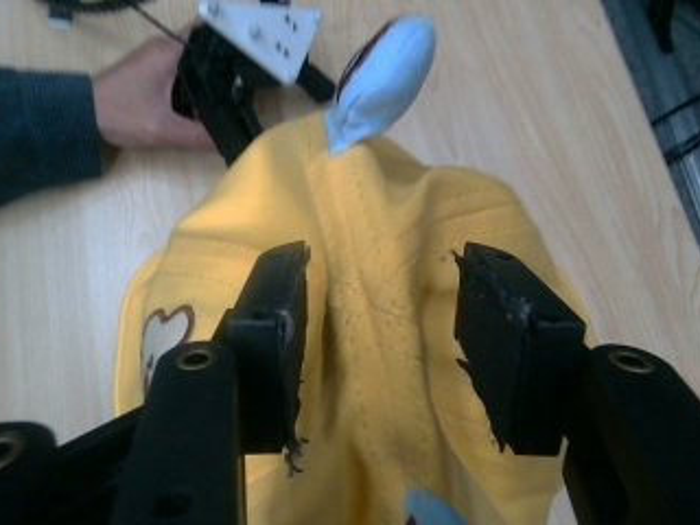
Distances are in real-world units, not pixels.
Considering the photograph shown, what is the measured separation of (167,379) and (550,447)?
62 mm

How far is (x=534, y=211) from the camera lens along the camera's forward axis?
0.426 meters

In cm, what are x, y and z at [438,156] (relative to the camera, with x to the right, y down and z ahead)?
(7.9, -9.5, 43.0)

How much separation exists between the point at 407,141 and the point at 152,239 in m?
0.237

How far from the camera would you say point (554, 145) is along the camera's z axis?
0.444 meters

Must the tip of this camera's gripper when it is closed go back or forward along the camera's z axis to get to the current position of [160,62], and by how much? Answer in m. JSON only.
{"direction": "forward", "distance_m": 0.245}

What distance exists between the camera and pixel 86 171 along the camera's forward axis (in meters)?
0.376

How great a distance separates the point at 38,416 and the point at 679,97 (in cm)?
150.4

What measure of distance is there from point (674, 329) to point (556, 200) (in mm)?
148

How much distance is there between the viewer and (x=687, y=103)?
1232mm

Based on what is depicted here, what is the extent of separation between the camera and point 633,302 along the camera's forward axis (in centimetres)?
41.5

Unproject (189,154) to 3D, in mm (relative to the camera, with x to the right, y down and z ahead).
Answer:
(-138, -93, 403)

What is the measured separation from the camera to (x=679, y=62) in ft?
4.163

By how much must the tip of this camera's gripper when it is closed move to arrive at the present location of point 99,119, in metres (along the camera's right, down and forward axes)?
(-0.196, -0.115, 0.241)

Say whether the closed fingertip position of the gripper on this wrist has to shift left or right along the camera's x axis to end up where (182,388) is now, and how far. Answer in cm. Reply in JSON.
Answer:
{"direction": "left", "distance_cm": 2.8}

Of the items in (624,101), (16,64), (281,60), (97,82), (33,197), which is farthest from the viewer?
(624,101)

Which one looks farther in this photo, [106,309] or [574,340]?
[106,309]

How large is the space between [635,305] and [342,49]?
0.347 m

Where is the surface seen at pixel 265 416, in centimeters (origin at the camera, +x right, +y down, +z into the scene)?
(-1.4, 2.5, 7.7)

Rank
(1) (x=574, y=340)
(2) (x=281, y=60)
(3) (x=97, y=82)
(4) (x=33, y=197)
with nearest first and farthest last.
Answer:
1. (1) (x=574, y=340)
2. (2) (x=281, y=60)
3. (3) (x=97, y=82)
4. (4) (x=33, y=197)

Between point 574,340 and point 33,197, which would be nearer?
point 574,340

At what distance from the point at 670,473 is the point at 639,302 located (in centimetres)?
42.4

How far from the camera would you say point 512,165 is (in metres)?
0.435

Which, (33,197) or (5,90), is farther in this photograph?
(33,197)

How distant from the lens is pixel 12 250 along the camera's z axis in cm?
37.2

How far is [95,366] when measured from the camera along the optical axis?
357mm

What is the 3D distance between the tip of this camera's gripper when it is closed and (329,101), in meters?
0.347
